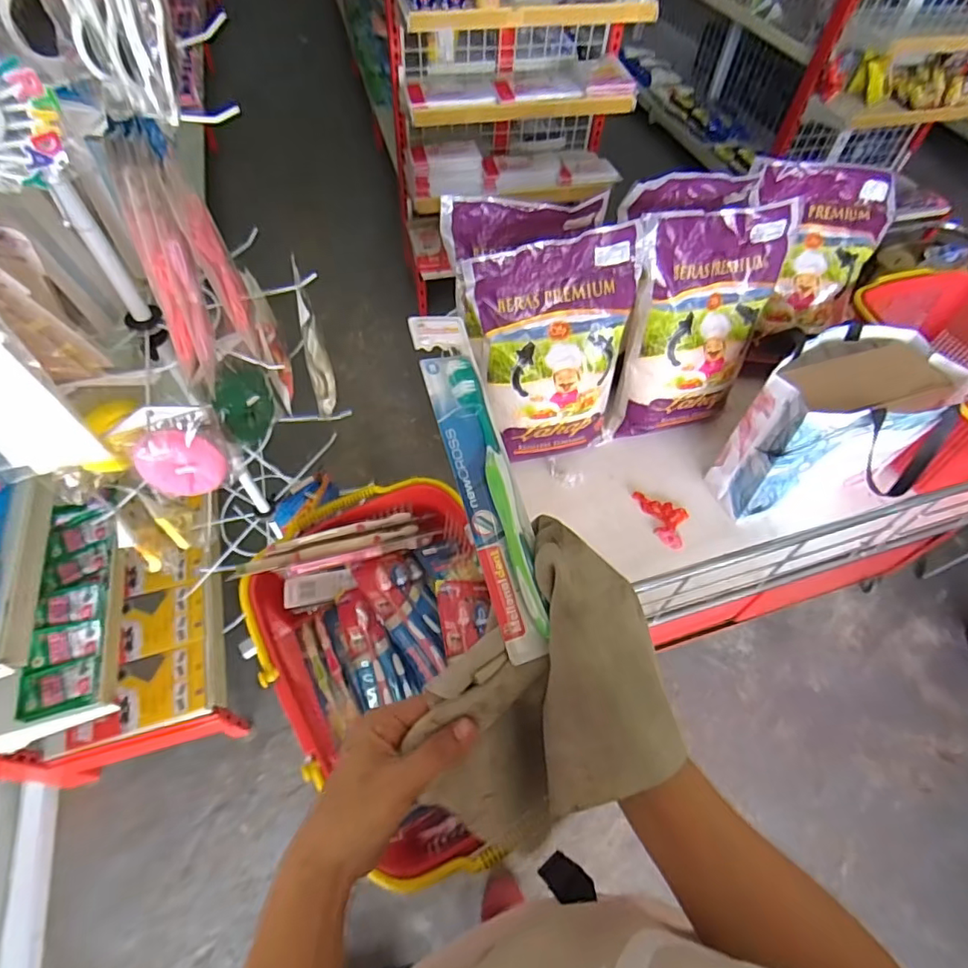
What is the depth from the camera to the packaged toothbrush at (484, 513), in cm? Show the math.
Edge pixels: (436, 317), (539, 656)
Physical span parallel to the image plane ≈ 22.7 cm
Span in the image = √((539 - 436)² + (656 - 317)²) = 354 px
Focal length ≈ 560 px
Depth = focal length · physical span / span in the image = 560 · 22.7 / 354 = 35.9 cm
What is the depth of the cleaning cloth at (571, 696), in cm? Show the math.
Edge pixels: (631, 585), (470, 833)
Physical span parallel to the image plane ≈ 18.1 cm
Span in the image = √((631 - 470)² + (833 - 585)²) = 296 px
Depth = focal length · physical span / span in the image = 560 · 18.1 / 296 = 34.2 cm
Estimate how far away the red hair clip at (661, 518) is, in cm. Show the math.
Edge pixels: (637, 490), (675, 549)
Physical span parallel to the image plane ≈ 12.4 cm
Span in the image = √((675 - 637)² + (549 - 490)²) = 70 px
Depth = focal length · physical span / span in the image = 560 · 12.4 / 70 = 99.2 cm
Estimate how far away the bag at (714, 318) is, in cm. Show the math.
Edge pixels: (795, 201), (613, 436)
Physical span parallel to the image plane ≈ 52.3 cm
Span in the image = √((795 - 613)² + (436 - 201)²) = 297 px
Depth = focal length · physical span / span in the image = 560 · 52.3 / 297 = 98.6 cm
